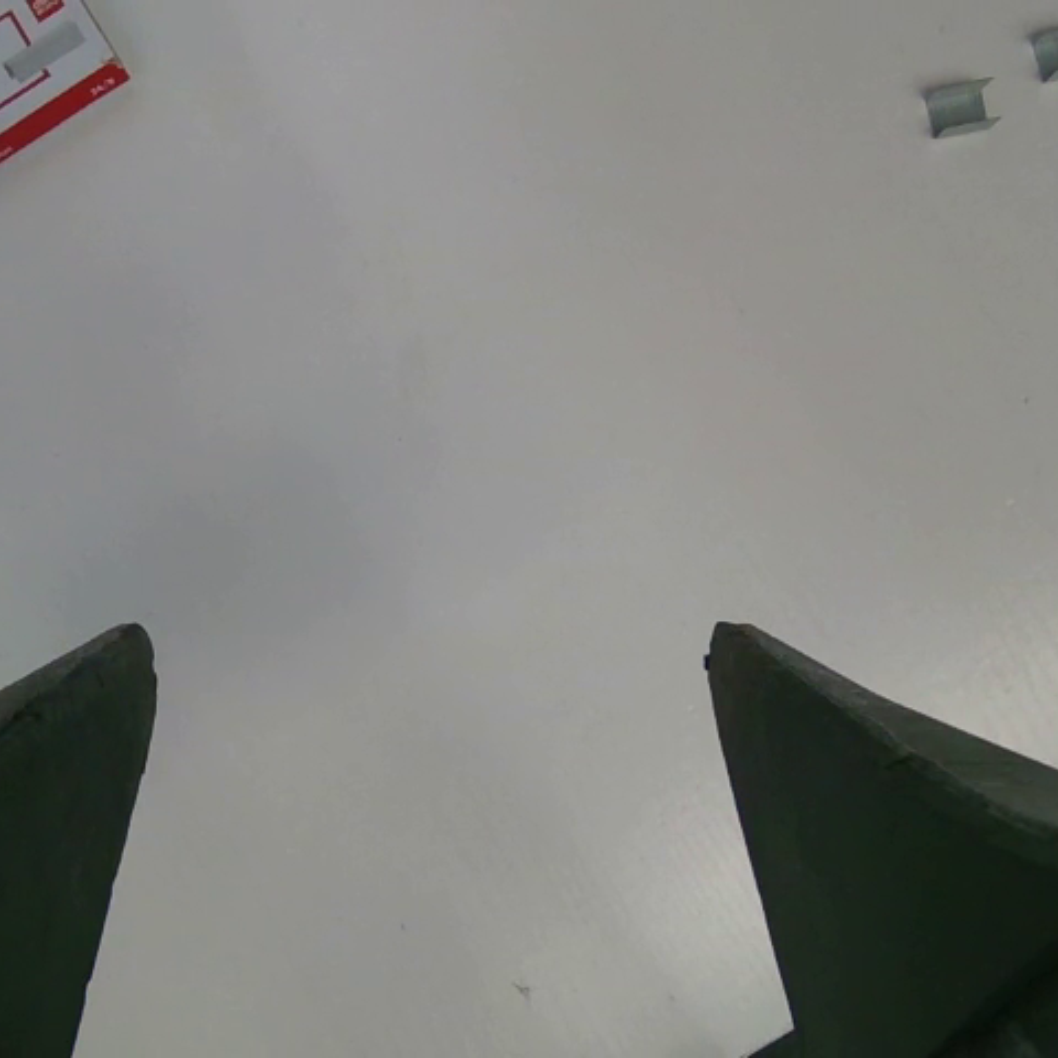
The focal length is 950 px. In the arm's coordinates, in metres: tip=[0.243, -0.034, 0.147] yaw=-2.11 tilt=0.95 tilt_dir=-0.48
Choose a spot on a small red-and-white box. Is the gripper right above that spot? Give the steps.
Small red-and-white box: pixel (25, 71)
Spot straight below the gripper: (477, 621)
Error right in the picture ≈ -0.138 m
Error up in the picture ≈ 0.172 m
Picture right, in the arm's axes = (cos(yaw), sin(yaw)) = (cos(-2.11), sin(-2.11)) = (-0.513, -0.858)
Picture up, in the arm's axes = (-sin(yaw), cos(yaw)) = (0.858, -0.513)
Move = error right · picture right + error up · picture up = -0.138 · (-0.513, -0.858) + 0.172 · (0.858, -0.513) = (0.218, 0.030) m
New position = tip + move = (0.243, -0.034) + (0.218, 0.030) = (0.461, -0.004) m
Distance to move = √(0.218² + 0.030²) = 0.220 m
Lined up (within 0.02 m)? 0.220 ≥ 0.02, so no
